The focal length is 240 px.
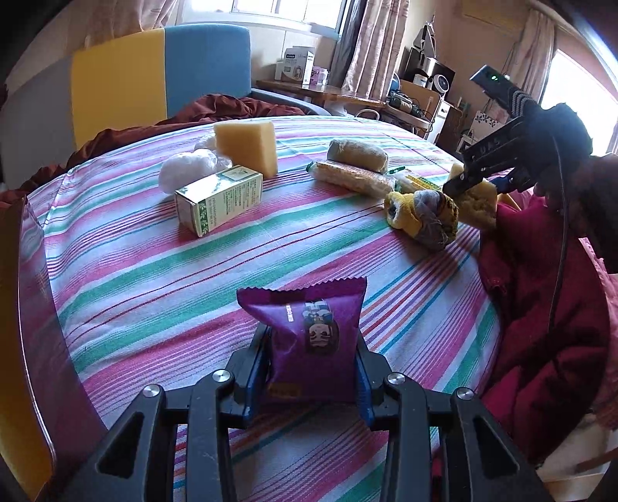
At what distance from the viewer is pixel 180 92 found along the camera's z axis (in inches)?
23.81

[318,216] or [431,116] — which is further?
[431,116]

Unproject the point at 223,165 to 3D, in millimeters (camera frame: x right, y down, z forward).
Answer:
(-77, -97, 193)

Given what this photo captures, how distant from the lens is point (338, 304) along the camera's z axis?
0.097 meters

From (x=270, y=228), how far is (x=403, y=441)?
0.558ft

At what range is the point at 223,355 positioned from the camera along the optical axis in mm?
113

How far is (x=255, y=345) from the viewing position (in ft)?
0.319

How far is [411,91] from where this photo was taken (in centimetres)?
152.7

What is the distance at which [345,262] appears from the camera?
175 millimetres

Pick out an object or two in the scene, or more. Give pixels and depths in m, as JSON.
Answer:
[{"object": "purple snack packet", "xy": [309, 340], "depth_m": 0.090}, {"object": "white wad", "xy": [187, 170], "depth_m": 0.180}, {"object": "green-white box", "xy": [218, 199], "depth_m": 0.162}, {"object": "striped tablecloth", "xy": [135, 270], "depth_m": 0.135}]

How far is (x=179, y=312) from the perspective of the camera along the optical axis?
124mm

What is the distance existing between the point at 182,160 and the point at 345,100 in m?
0.991

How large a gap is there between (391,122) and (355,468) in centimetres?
196.7

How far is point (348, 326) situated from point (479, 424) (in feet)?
0.214

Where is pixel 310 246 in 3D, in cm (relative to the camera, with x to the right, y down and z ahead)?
(0.3, -1.8, 18.0)

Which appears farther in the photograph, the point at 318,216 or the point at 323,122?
the point at 323,122

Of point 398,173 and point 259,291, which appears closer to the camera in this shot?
point 259,291

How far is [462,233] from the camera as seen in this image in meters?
0.242
